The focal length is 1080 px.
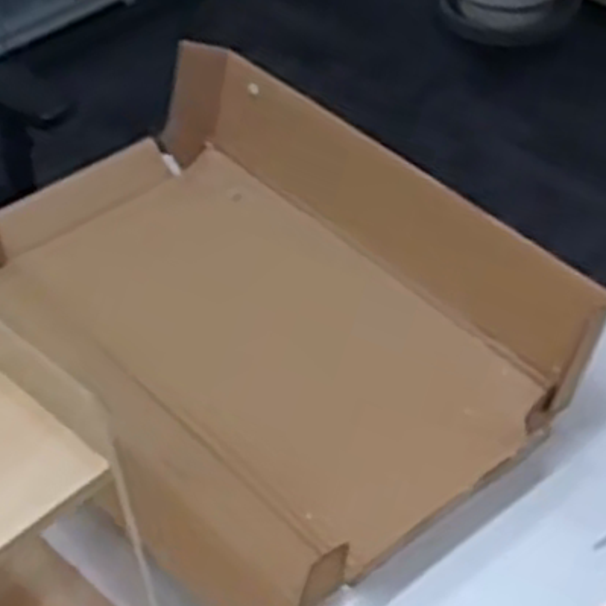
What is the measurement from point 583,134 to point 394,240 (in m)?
1.72

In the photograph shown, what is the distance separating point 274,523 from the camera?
2.898 ft

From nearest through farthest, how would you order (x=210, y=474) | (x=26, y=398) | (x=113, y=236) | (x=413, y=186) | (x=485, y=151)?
(x=26, y=398)
(x=210, y=474)
(x=413, y=186)
(x=113, y=236)
(x=485, y=151)

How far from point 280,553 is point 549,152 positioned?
1997mm

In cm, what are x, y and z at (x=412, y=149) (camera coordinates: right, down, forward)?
(27.0, -37.6, 270.5)

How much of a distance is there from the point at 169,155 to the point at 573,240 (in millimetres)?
1143

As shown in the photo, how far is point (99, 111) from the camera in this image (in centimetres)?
249.6

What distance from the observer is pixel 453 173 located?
8.921 ft

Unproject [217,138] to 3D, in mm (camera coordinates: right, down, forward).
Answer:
(-93, -178, 1204)

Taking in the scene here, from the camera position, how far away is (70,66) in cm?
255.3

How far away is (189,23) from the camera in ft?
9.01

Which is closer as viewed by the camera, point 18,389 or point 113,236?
point 18,389

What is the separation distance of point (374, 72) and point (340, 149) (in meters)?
1.77

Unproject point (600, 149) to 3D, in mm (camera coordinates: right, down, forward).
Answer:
(717, -367, 2636)

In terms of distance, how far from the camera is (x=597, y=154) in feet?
8.66

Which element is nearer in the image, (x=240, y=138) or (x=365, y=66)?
(x=240, y=138)

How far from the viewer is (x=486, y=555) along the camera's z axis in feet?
2.75

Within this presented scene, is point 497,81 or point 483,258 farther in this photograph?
point 497,81

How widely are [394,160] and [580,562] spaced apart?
16.42 inches

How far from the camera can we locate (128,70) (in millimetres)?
2557

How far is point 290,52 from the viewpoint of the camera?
2.80m

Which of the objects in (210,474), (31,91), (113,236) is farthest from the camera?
(31,91)

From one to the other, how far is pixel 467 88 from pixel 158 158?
164.3 centimetres
